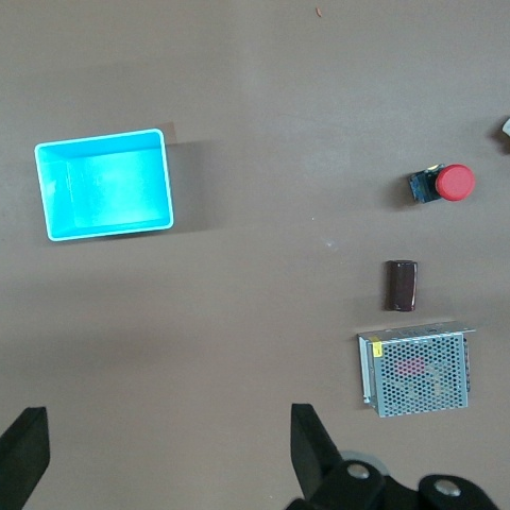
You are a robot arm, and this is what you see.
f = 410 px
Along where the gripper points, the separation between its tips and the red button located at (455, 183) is 28 cm.
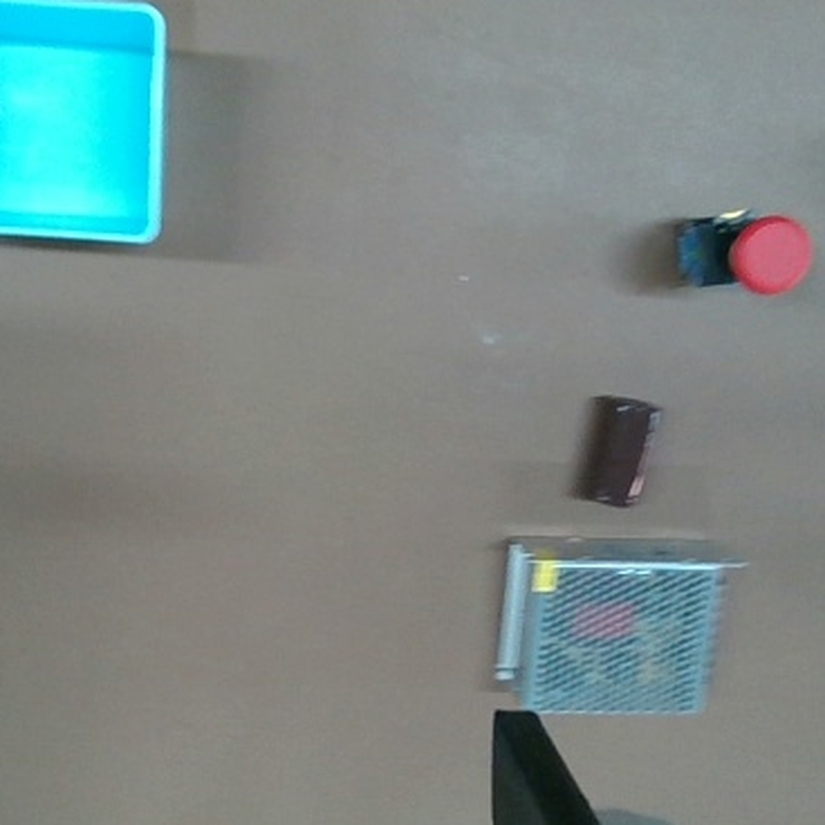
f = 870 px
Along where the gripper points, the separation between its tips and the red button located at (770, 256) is 28 cm.
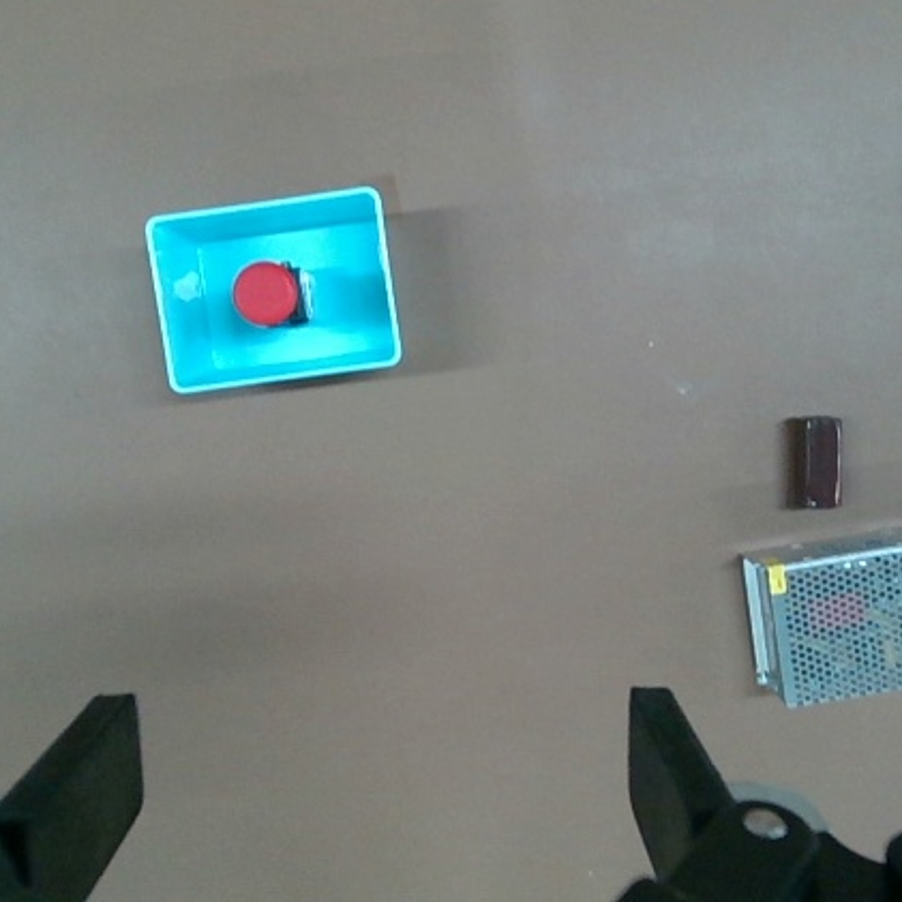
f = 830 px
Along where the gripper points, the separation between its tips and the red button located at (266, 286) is 34 cm.
